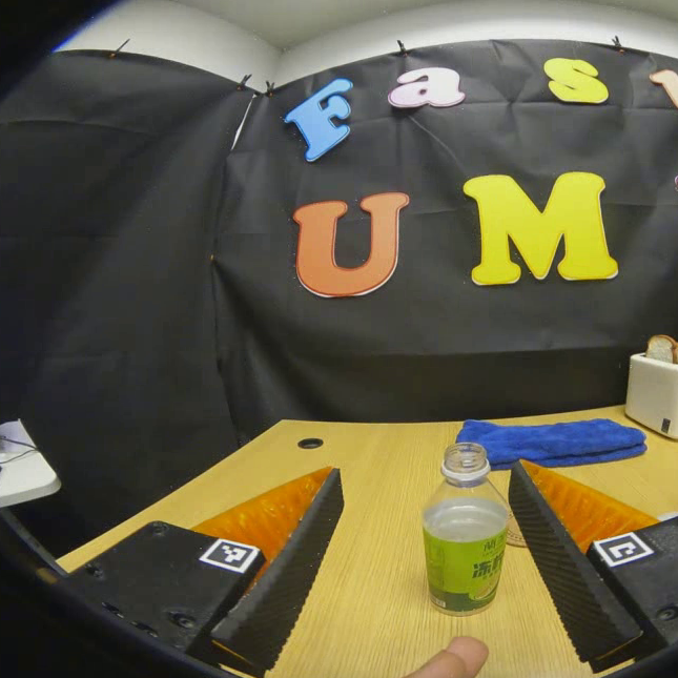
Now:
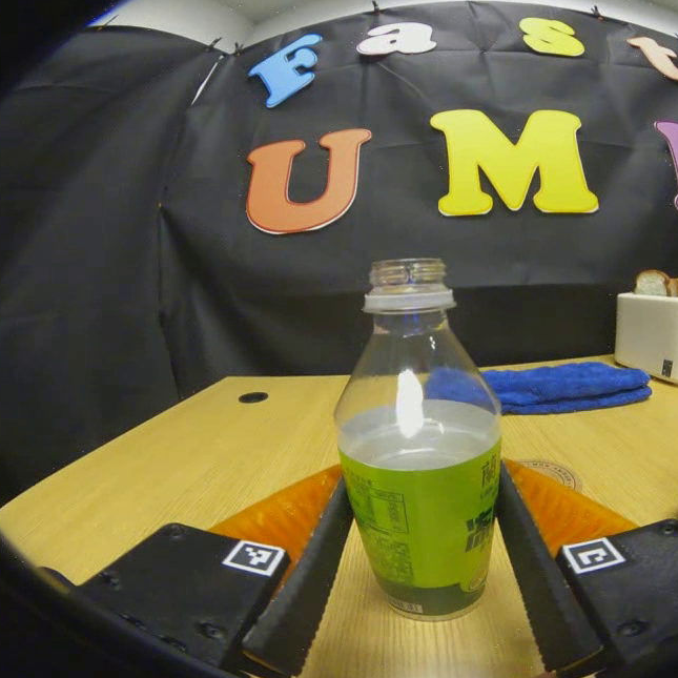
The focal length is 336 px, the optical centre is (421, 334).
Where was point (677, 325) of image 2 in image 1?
[677, 390]
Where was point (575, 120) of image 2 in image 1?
[599, 181]
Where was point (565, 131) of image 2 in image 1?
[589, 196]
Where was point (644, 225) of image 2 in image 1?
[660, 287]
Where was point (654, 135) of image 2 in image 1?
[674, 191]
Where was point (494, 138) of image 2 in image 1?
[523, 206]
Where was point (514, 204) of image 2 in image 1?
[540, 273]
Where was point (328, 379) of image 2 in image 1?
[374, 427]
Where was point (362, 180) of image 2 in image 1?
[402, 247]
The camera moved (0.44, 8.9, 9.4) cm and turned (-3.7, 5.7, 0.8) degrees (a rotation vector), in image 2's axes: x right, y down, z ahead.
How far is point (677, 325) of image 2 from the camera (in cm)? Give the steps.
In image 1: (677, 390)
Lens distortion: too large to triangulate
Estimated depth ≈ 42.1 cm
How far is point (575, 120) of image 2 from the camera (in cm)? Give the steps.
In image 1: (599, 181)
Lens distortion: too large to triangulate
Estimated depth ≈ 53.8 cm
